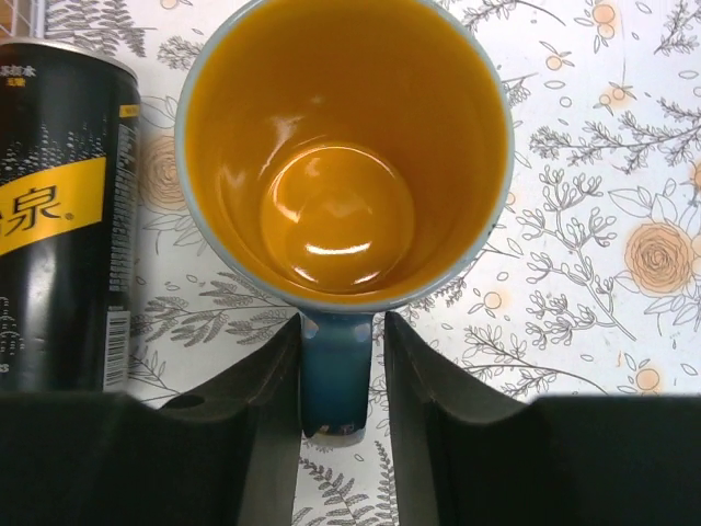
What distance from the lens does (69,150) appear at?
161 mm

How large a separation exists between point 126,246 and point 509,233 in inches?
7.25

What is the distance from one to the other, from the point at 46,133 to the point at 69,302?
0.209ft

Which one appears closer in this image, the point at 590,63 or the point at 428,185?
the point at 428,185

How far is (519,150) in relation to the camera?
0.752 ft

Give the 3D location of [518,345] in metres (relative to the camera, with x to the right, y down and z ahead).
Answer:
(0.087, 0.040, 0.222)

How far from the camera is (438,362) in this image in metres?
0.099

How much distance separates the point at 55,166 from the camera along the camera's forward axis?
0.521 ft

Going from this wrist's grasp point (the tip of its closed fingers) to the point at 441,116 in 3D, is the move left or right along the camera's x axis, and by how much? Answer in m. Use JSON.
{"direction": "right", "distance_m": 0.028}

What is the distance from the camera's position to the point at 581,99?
23.4 cm

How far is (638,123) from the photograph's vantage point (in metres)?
0.235

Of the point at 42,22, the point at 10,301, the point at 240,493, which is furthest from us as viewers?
the point at 42,22

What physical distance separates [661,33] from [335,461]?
11.53 inches

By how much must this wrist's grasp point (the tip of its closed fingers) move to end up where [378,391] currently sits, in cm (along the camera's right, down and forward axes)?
(1.5, 4.3, 6.6)

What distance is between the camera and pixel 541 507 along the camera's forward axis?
4.0 cm

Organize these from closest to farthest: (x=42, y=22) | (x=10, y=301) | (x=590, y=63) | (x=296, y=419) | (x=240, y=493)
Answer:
(x=240, y=493)
(x=296, y=419)
(x=10, y=301)
(x=42, y=22)
(x=590, y=63)

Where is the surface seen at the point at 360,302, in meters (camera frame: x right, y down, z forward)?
(0.002, 0.008, 0.099)

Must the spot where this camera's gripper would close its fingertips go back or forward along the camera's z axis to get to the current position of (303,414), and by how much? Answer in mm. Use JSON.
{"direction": "back", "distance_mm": 23}

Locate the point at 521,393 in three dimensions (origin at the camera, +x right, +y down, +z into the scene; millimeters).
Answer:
(88, 65, 220)

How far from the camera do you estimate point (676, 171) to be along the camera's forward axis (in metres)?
0.235

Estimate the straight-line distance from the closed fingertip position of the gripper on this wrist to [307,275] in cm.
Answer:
2.2

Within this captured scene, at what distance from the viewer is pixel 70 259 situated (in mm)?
160

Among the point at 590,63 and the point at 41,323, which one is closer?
the point at 41,323

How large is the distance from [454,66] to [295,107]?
51 mm

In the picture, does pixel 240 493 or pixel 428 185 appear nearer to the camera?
pixel 240 493

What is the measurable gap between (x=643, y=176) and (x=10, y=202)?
296 mm
